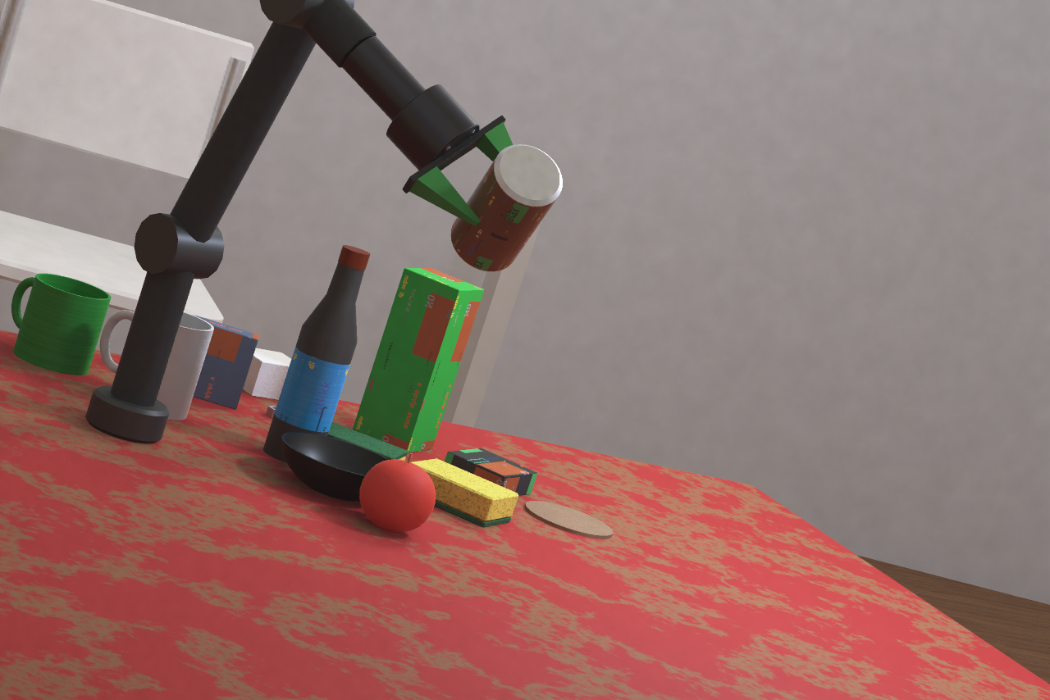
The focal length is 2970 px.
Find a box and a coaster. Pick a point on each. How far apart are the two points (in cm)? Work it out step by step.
Box: pixel (225, 365), depth ≈ 323.7 cm
Coaster: pixel (568, 520), depth ≈ 322.8 cm
Gap across the image ≈ 41.0 cm
Depth gap = 323.7 - 322.8 = 0.9 cm
Straight-line distance = sqrt(gap across the image^2 + depth gap^2) = sqrt(41.0^2 + 0.9^2) = 41.0 cm
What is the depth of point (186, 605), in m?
2.48
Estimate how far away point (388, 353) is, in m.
3.31
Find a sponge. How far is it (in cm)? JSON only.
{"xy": [469, 494], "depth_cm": 309.0}
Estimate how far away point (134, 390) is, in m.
2.96
